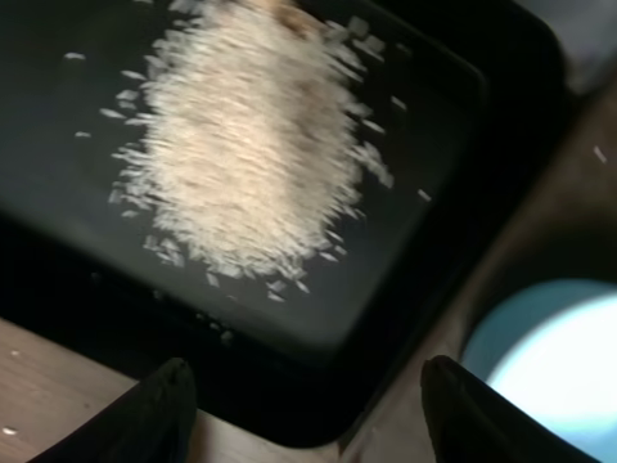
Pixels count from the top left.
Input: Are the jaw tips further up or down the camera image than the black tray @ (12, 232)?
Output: down
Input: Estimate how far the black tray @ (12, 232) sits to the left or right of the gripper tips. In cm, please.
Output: 13.5 centimetres left
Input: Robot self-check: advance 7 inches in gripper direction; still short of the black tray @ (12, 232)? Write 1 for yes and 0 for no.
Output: 0
